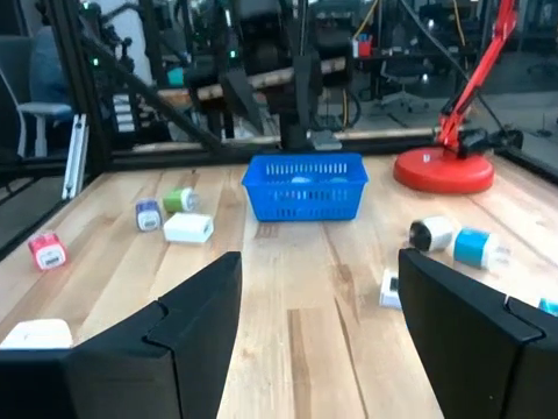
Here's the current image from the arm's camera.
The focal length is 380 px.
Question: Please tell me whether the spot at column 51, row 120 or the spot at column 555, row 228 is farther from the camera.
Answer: spot at column 51, row 120

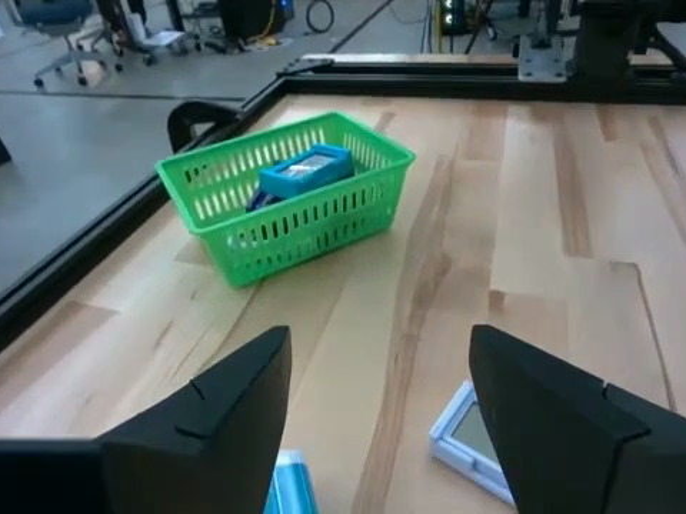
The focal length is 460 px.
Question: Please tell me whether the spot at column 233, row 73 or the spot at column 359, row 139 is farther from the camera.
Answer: spot at column 233, row 73

